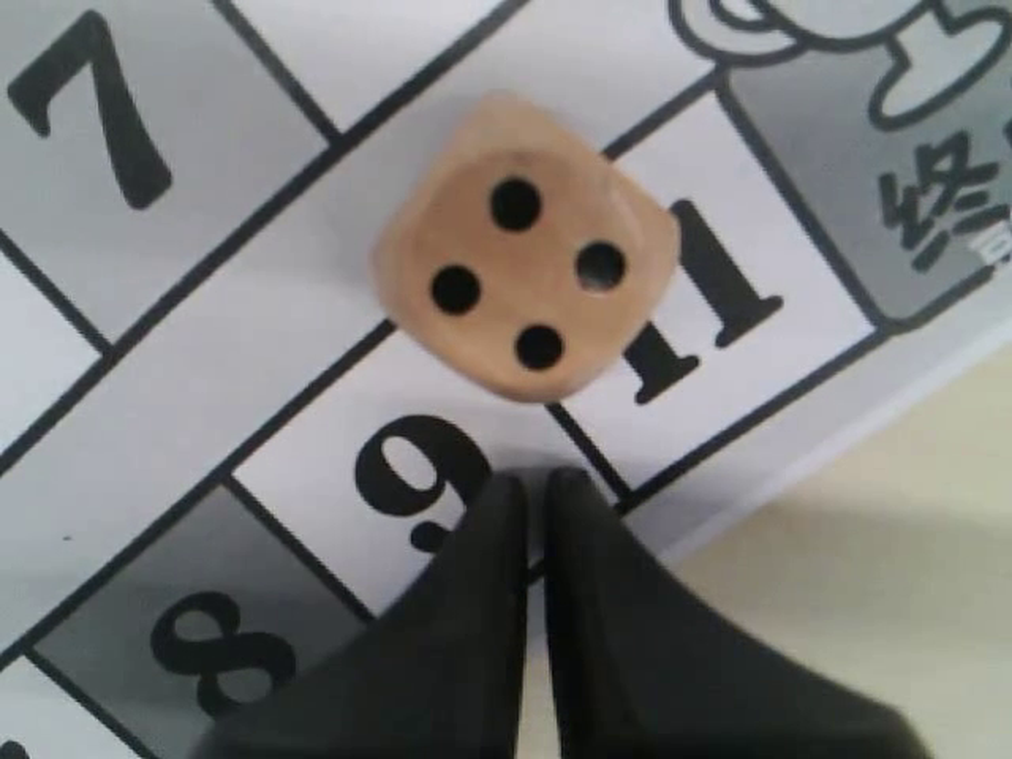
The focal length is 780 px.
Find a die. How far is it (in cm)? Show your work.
Pixel: (525, 261)
Edge pixels: (420, 182), (632, 337)
Size in the image = √((632 - 420)² + (337 - 182)²) = 263 px
Physical size ≈ 2.9 cm
Distance from the camera = focal length × physical size / size in the image = 780 × 2.9 / 263 = 8.6 cm
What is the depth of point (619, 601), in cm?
7.8
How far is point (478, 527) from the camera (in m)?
0.097
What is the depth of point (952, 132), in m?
0.111
